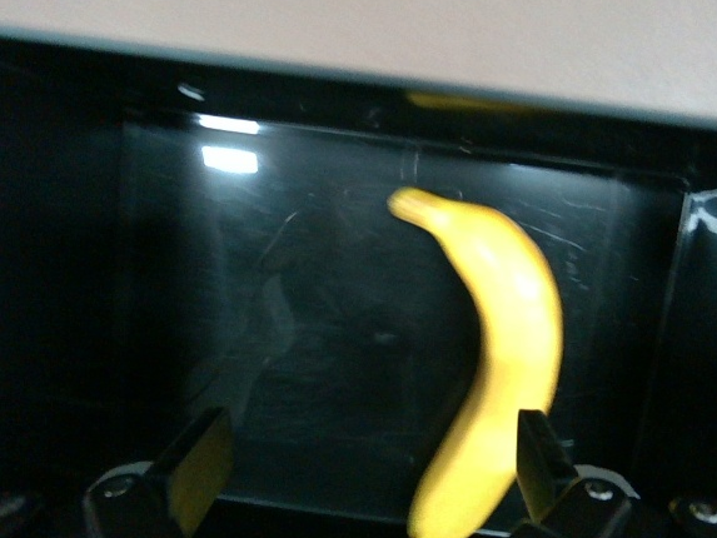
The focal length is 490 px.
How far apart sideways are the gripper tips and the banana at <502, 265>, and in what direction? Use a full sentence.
To line the gripper up with the banana at <502, 265>, it needs to move 55 millimeters right.
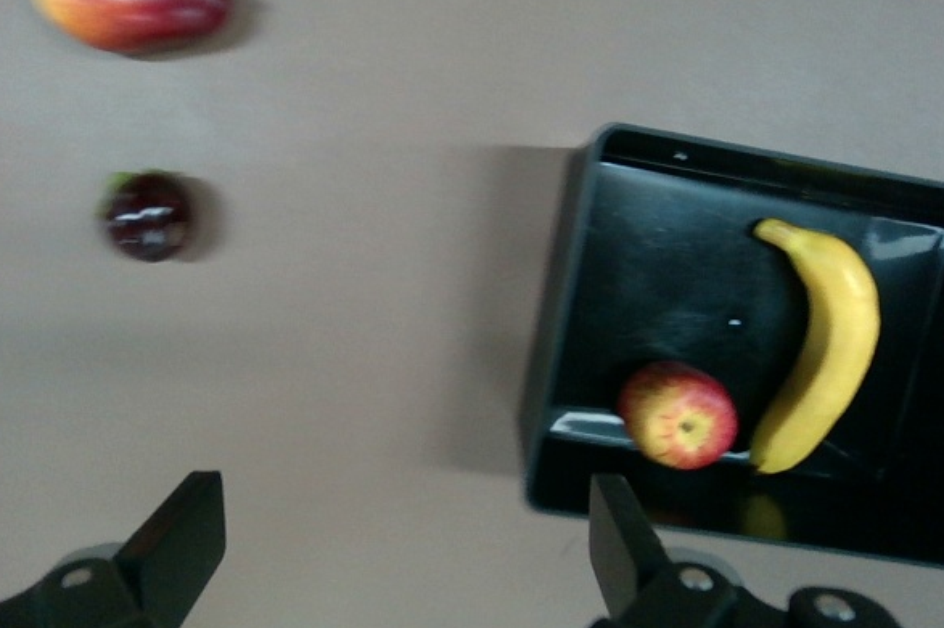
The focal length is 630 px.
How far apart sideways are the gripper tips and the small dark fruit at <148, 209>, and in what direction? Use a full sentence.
To line the gripper up with the small dark fruit at <148, 209>, it needs to move 183 millimeters left.
